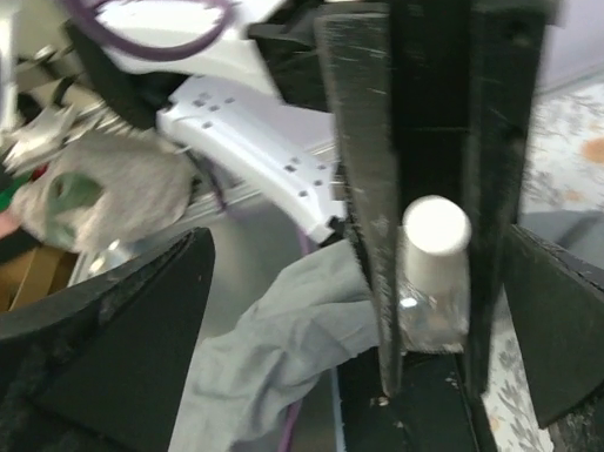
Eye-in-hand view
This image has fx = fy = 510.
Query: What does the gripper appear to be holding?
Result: A small clear bottle with a white cap
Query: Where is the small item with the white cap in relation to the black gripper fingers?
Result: It is between the two black gripper fingers.
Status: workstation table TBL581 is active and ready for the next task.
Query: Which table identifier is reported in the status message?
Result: TBL581
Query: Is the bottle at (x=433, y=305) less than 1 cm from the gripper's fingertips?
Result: No.
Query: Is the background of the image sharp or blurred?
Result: Somewhat blurred
